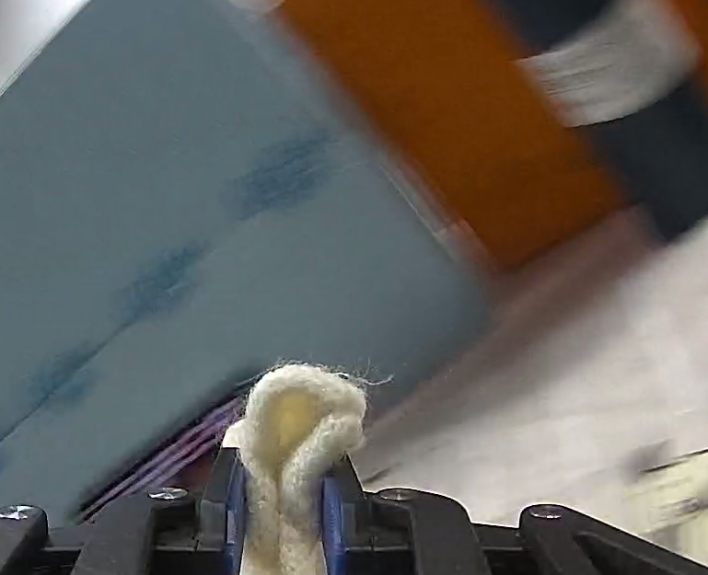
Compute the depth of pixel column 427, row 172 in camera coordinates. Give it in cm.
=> Somewhere near 36.2 centimeters.
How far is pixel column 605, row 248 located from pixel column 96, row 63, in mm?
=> 273 millimeters or so.
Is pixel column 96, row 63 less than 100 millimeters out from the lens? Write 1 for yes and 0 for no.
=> 0
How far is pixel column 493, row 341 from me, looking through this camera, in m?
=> 0.353 meters.
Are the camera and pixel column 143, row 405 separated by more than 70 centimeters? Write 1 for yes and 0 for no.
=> 0
